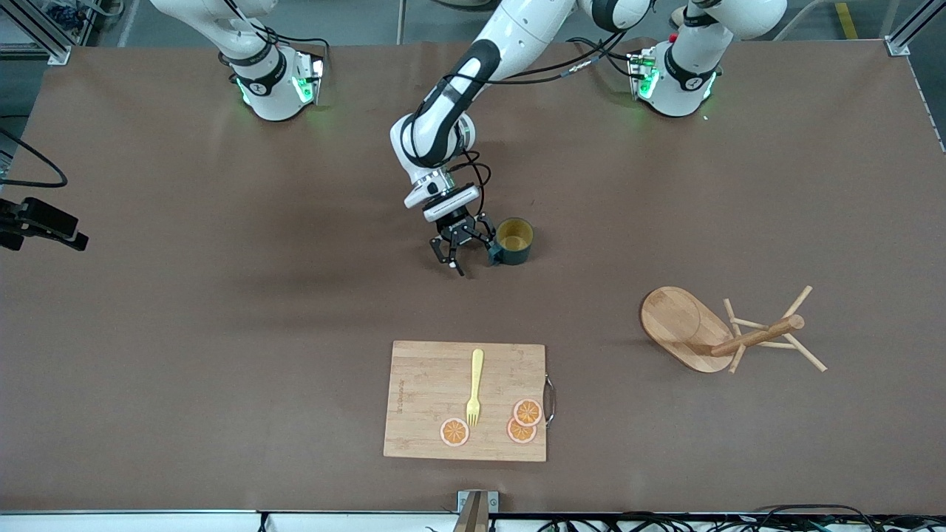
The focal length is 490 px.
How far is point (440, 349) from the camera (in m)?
1.053
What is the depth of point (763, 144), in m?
1.245
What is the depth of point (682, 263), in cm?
113.0
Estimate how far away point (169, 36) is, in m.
2.471
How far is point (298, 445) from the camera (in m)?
1.005
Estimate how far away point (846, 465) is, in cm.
96.9
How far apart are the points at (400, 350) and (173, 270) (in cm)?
58.1
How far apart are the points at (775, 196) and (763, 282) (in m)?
0.233
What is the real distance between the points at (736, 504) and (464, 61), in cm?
97.9
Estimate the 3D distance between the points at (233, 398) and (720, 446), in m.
1.022
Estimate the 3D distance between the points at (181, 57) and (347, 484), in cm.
124.2
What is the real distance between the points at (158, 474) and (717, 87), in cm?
160.2
